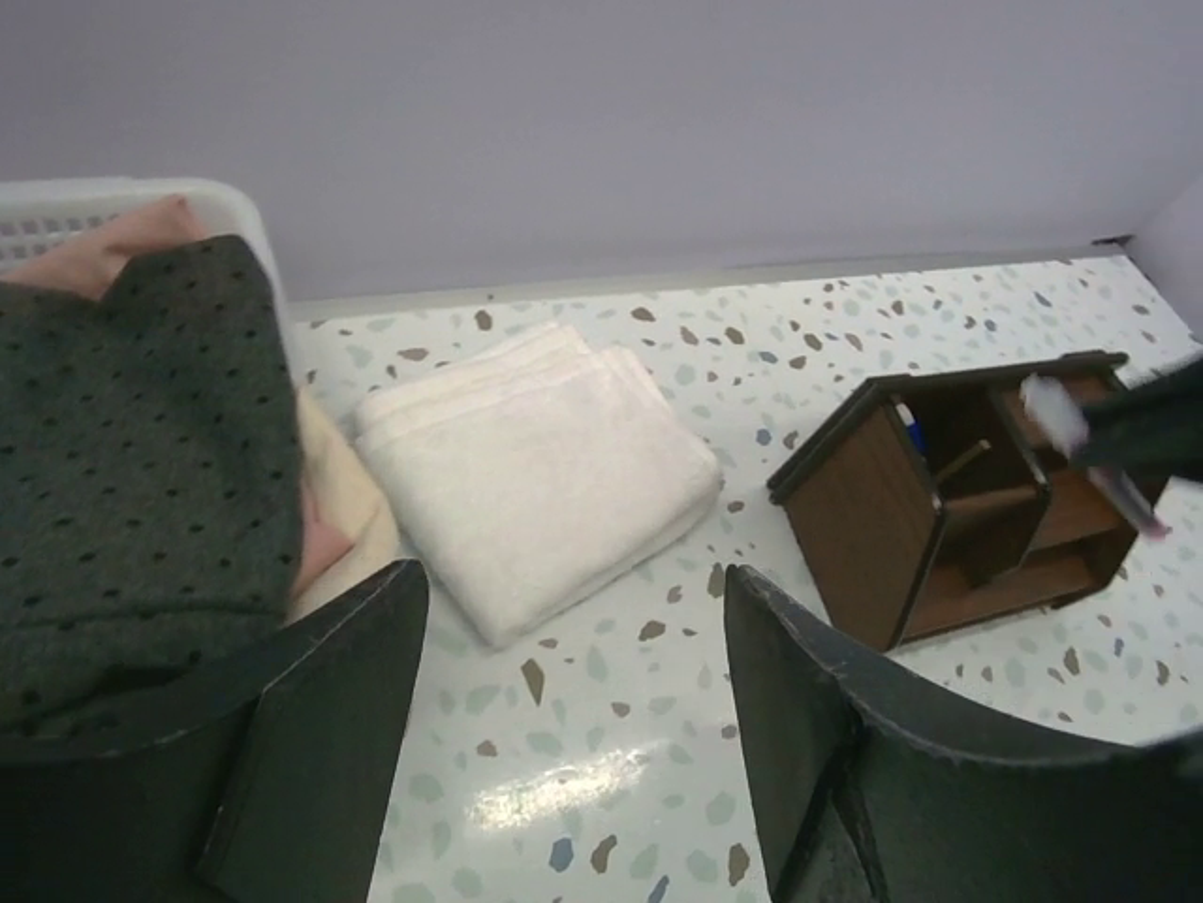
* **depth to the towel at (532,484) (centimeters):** 45.1
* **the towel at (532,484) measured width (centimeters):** 19.0
